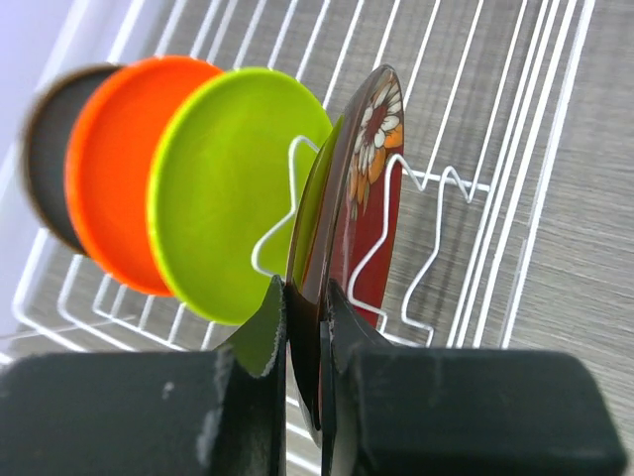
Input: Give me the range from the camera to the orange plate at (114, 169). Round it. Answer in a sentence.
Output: I'd estimate 0.21 m.
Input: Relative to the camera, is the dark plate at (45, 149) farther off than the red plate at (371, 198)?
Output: yep
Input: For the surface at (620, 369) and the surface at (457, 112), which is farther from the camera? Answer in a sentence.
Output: The surface at (457, 112) is deeper.
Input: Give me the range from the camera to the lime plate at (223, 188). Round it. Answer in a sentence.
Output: It's 0.21 m away.
